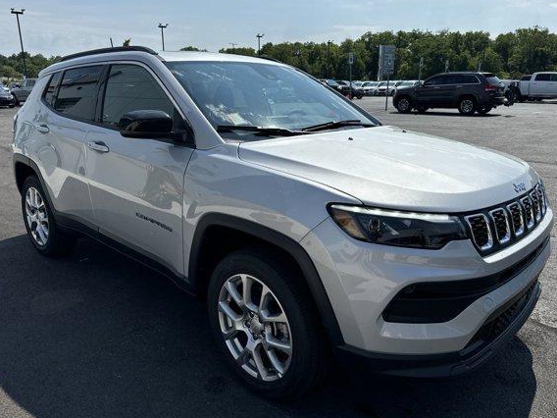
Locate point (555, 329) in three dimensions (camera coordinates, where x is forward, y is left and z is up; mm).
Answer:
(3329, -1879, -815)

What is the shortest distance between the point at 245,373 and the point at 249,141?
1281 millimetres

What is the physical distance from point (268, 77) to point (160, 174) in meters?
1.21

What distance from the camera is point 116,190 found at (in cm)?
347

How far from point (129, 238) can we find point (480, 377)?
7.88 ft

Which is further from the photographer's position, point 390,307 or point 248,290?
point 248,290

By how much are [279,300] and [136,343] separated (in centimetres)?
131

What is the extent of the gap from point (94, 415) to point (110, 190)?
1538 mm

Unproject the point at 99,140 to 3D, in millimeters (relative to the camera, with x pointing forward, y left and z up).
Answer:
(3624, 1297, 495)

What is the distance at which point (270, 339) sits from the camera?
258 centimetres

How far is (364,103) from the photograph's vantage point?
35.4m

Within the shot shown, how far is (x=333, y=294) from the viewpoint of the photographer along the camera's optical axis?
86.4 inches

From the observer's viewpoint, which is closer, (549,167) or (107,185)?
(107,185)

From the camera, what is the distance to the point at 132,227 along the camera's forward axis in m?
3.39

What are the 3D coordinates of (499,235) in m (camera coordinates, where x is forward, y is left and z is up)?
(2.28, -1.03, -0.13)

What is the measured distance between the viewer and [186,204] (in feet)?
9.39

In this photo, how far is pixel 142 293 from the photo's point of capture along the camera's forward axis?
3.97 metres

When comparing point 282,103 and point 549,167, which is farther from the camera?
point 549,167

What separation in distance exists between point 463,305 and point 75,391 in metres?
2.10

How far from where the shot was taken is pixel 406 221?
6.85 ft

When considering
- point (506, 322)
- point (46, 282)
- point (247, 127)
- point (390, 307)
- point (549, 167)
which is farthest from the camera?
point (549, 167)

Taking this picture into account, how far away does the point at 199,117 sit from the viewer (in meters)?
2.94

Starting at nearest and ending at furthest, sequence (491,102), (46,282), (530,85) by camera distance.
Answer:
(46,282) → (491,102) → (530,85)
